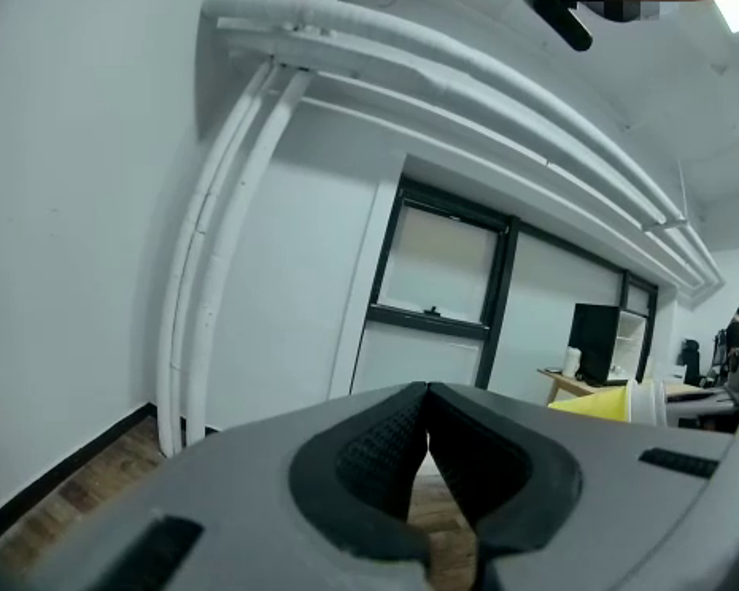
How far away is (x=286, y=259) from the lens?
44.16 inches

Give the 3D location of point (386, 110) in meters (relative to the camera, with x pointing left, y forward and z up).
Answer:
(-0.057, 1.106, 1.012)

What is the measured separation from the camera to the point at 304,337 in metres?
1.15

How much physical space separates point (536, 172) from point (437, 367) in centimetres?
143.1

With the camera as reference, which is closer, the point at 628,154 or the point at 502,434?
the point at 502,434

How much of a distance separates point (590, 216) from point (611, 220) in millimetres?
243

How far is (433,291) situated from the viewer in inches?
59.36

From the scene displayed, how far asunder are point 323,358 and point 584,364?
57.84 inches

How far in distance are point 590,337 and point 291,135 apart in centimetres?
202.4

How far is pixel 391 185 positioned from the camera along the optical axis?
1.14 metres

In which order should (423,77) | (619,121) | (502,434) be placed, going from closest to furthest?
(502,434) < (423,77) < (619,121)

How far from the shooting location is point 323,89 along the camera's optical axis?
3.470 feet

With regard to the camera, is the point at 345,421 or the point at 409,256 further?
the point at 409,256

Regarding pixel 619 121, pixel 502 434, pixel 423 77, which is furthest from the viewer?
pixel 619 121

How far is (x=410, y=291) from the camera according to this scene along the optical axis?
1.50 meters

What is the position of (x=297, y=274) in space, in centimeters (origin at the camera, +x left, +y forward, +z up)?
(33.3, 113.1, 9.5)

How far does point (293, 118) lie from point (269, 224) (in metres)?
0.58

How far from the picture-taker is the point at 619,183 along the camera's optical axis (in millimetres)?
891

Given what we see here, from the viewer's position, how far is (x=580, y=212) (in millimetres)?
1253

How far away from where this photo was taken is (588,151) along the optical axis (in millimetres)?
858

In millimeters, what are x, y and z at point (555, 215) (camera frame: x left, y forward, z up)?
(-1211, 1234, 515)

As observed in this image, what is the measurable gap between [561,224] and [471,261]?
0.73 metres
